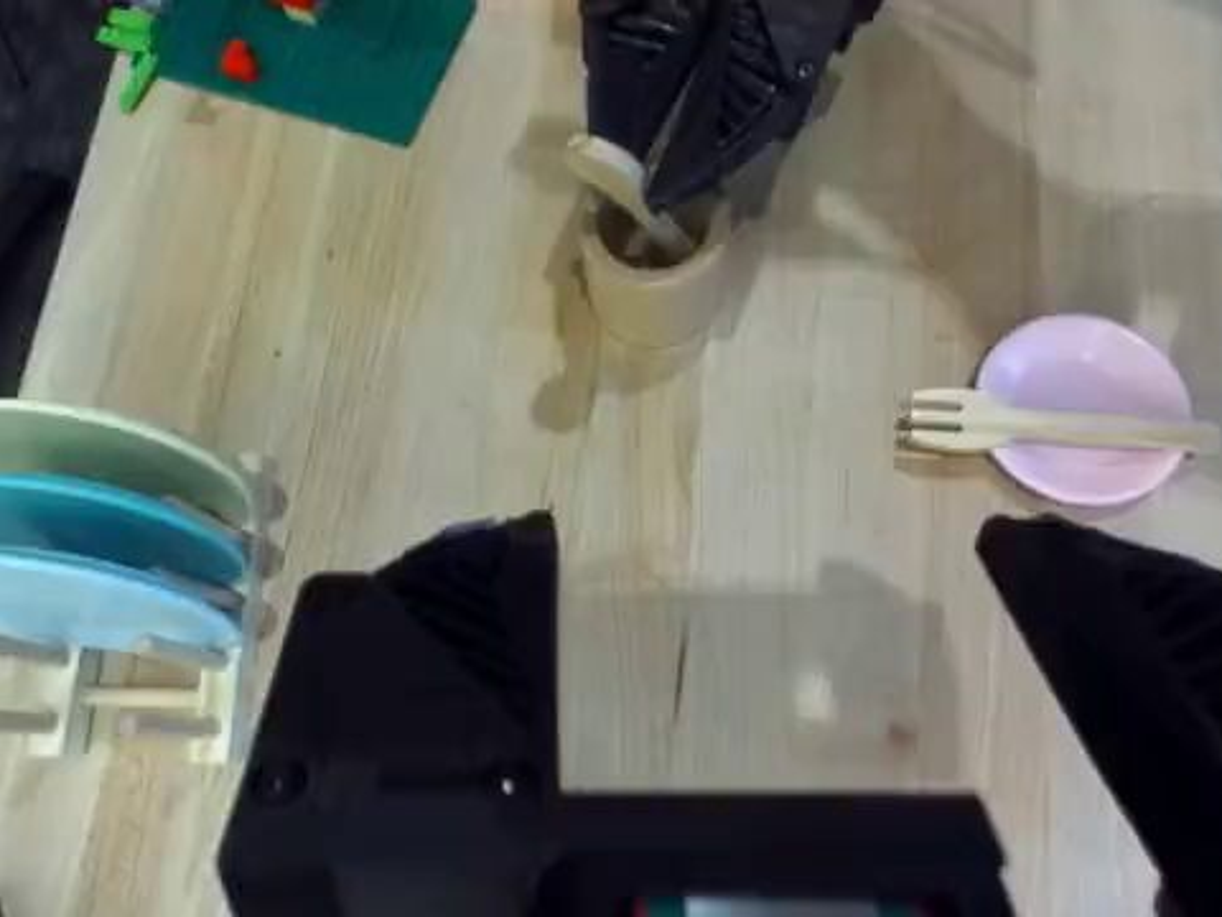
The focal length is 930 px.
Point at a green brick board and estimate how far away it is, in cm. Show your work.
Pixel: (350, 67)
Edge pixels: (161, 72), (444, 72)
Span in pixels = 444 − 161 = 283 px
True span ≈ 14.7 cm
Distance from the camera = focal length × true span / span in pixels = 930 × 14.7 / 283 = 48.3 cm
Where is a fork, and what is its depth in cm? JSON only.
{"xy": [955, 419], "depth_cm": 36.5}
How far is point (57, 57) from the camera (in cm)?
149.5
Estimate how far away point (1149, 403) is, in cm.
36.7
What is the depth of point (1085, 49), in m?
0.421
